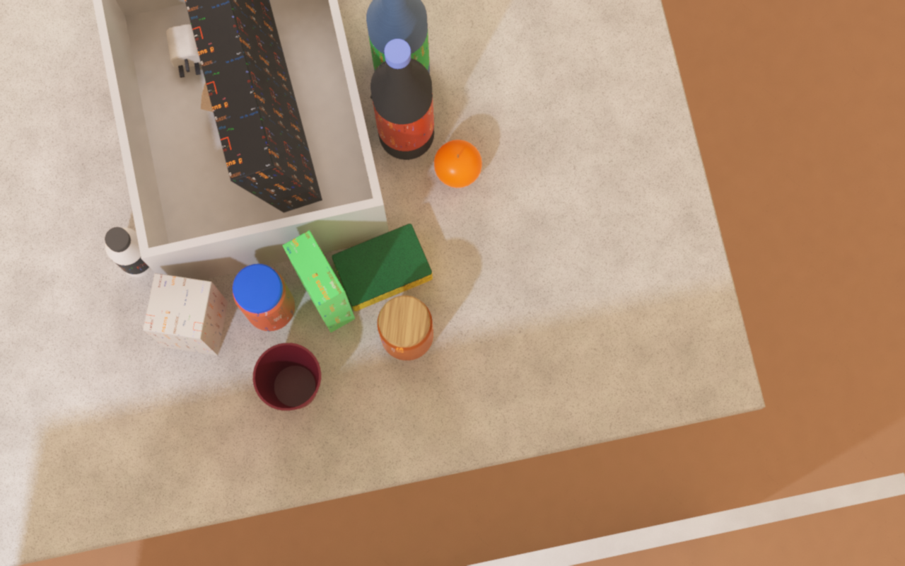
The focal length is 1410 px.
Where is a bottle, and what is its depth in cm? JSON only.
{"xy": [403, 102], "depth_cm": 170.4}
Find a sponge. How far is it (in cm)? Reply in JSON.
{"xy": [382, 267], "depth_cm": 183.1}
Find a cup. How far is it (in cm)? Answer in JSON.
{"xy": [287, 376], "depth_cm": 183.8}
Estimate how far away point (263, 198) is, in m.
1.735
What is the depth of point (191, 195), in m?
1.891
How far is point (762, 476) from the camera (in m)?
2.497
